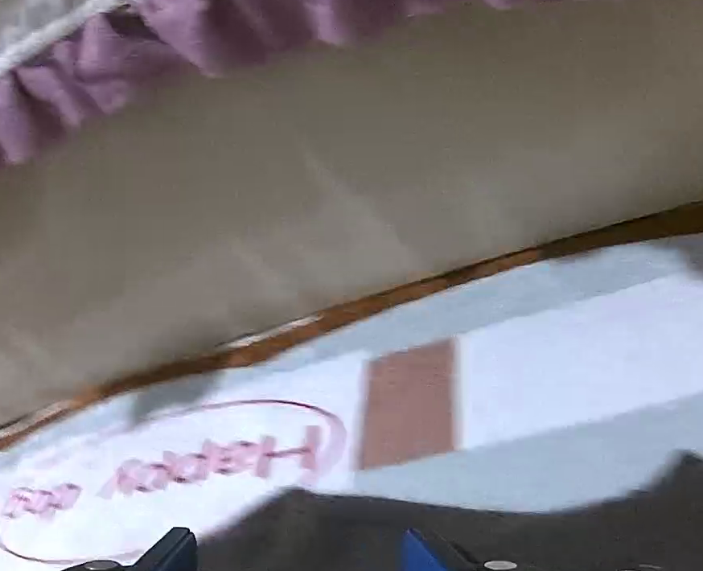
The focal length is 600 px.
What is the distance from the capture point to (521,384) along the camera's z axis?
8.99 inches

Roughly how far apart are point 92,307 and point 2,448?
181 millimetres

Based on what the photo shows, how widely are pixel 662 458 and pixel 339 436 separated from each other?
0.136 metres

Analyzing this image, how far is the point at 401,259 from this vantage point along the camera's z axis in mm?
307

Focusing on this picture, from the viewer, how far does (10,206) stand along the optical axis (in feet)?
1.025

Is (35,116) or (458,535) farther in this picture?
(35,116)

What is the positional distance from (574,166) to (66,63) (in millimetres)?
236

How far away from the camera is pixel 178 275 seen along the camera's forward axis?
332mm

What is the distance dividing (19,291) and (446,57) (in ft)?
0.971

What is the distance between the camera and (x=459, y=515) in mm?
194

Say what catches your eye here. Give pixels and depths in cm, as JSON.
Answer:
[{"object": "sheet", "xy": [585, 361], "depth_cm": 22.1}, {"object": "purple frill", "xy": [34, 105], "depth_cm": 25.5}]

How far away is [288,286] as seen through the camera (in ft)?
1.076

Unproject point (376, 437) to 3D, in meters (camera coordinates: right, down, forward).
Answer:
(0.011, 0.063, 0.243)

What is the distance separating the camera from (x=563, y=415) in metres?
0.206

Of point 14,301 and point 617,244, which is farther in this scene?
point 14,301

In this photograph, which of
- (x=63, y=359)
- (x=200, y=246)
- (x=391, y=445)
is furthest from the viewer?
(x=63, y=359)

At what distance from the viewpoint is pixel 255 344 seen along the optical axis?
0.343 m

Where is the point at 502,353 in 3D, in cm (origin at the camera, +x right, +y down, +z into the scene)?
(6.4, 2.7, 24.7)
